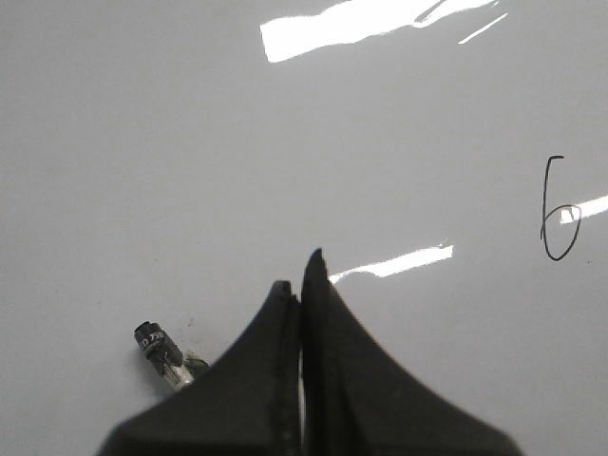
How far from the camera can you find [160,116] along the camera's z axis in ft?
1.42

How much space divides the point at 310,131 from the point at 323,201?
0.07 meters

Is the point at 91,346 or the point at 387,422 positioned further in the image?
the point at 91,346

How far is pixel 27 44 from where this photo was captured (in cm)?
44.2

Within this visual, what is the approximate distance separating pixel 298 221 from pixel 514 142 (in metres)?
0.21

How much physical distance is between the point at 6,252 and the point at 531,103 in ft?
1.60

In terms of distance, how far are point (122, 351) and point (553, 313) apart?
1.192 ft

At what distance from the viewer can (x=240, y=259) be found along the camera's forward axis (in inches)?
15.95

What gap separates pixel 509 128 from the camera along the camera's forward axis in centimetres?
43.7

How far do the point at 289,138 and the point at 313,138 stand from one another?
22 millimetres

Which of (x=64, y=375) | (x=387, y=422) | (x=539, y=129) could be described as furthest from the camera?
(x=539, y=129)

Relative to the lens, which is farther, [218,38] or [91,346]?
[218,38]

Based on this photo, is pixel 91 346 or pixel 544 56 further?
pixel 544 56

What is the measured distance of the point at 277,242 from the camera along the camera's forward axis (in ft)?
1.34

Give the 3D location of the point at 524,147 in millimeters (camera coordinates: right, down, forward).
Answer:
(203, -55, 434)

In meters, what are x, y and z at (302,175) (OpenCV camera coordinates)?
(-0.002, -0.029, 0.424)

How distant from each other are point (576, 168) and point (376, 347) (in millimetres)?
419

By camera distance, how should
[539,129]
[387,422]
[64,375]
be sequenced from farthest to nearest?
[539,129]
[64,375]
[387,422]

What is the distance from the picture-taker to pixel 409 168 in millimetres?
428

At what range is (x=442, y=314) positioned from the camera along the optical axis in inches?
15.74

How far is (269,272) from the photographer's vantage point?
0.40m

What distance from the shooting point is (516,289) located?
40.6 cm

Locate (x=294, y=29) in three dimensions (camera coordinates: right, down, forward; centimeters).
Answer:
(-1.0, -17.1, 45.2)
